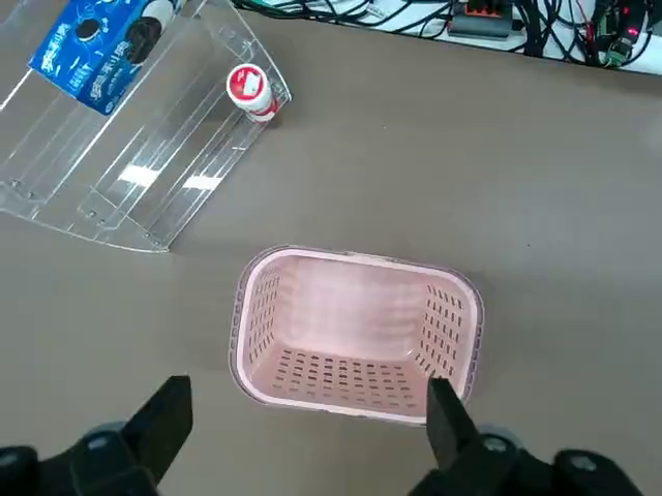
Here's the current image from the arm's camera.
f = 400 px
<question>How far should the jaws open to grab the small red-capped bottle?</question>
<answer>about 5.4 cm</answer>
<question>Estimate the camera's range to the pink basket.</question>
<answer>about 65.7 cm</answer>
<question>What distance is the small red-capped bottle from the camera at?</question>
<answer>about 52.0 cm</answer>
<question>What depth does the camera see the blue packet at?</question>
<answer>about 38.0 cm</answer>
